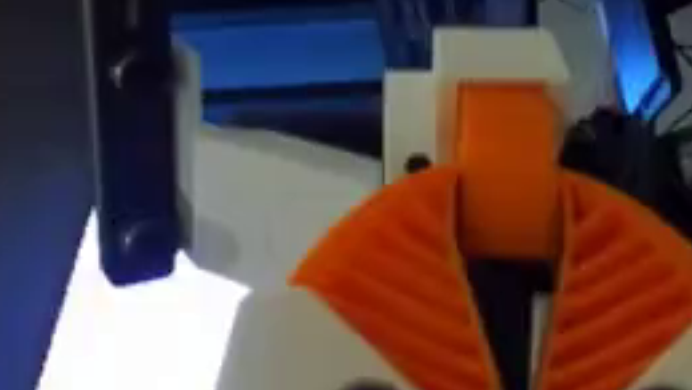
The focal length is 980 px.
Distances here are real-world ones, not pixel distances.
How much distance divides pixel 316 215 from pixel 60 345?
8.519ft

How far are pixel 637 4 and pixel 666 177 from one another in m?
0.682

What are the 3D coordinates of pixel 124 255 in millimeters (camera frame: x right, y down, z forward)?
(-80, 22, 378)

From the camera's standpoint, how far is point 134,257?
379 mm

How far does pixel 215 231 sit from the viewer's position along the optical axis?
0.367 metres

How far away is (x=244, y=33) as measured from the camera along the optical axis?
2.993 m

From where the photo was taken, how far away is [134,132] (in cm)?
36.0

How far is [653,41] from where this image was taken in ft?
3.250

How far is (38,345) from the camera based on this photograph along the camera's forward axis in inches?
107.83

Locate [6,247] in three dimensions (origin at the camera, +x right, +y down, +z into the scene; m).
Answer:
(-0.933, 0.140, 2.911)

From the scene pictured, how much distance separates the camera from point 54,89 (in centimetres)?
322.1

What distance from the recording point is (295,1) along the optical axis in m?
2.981

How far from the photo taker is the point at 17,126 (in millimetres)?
3142

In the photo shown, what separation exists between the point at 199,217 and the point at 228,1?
269.2 cm

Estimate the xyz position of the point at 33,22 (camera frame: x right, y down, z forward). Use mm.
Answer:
(-983, -556, 3268)
